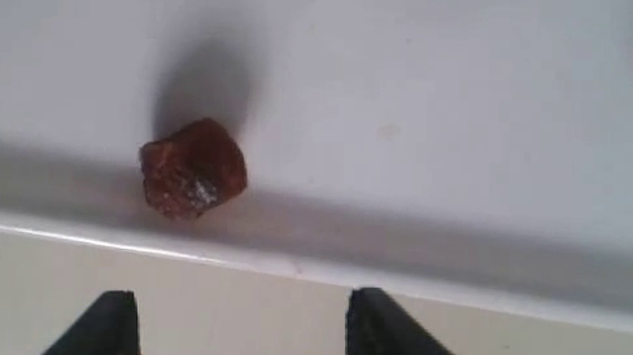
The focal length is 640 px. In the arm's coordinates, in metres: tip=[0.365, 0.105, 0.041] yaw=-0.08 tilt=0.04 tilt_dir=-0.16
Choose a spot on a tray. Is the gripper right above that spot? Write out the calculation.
Tray: pixel (419, 48)
Where the gripper would land: (232, 215)
Gap right in the picture: about 0.046 m
Gap up in the picture: about 0.044 m
Picture right, in the arm's axes = (cos(yaw), sin(yaw)) = (cos(-0.08), sin(-0.08)) = (0.997, -0.080)
Picture up, in the arm's axes = (-sin(yaw), cos(yaw)) = (0.080, 0.997)
Move = gap right * picture right + gap up * picture up = 0.046 * (0.997, -0.080) + 0.044 * (0.080, 0.997) = (0.049, 0.040) m
Target = tip + move = (0.365, 0.105) + (0.049, 0.040) = (0.414, 0.145) m
Length of the move = sqrt(0.049^2 + 0.040^2) = 0.063 m
Lined up (within 0.02 m)? 0.063 >= 0.02, so no
